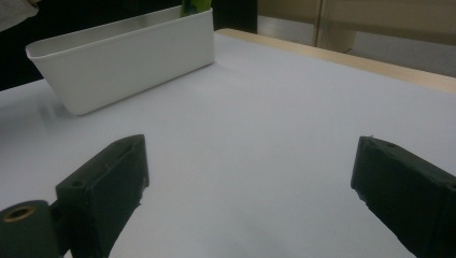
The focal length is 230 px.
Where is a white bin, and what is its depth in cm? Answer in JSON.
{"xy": [101, 62], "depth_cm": 32.5}
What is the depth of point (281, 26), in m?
2.388
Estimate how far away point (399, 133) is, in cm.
25.3
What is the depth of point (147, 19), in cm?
43.8
